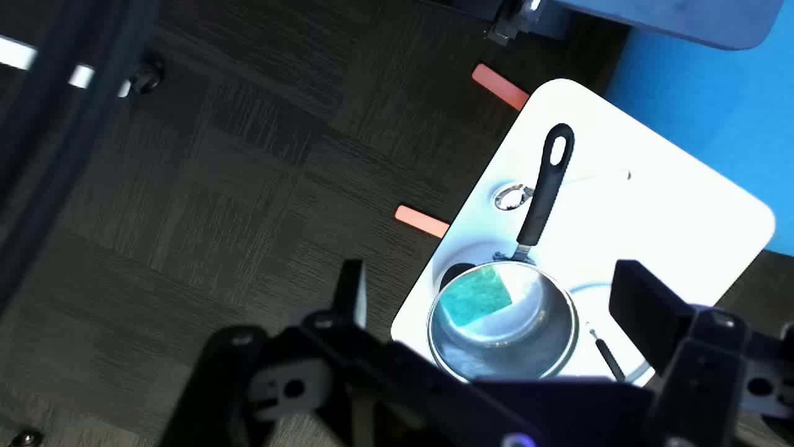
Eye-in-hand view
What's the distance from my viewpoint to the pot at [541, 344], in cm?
approx. 58.3 centimetres
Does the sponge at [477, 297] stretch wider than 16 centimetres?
nope
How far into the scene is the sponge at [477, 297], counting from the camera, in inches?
approx. 24.0 inches
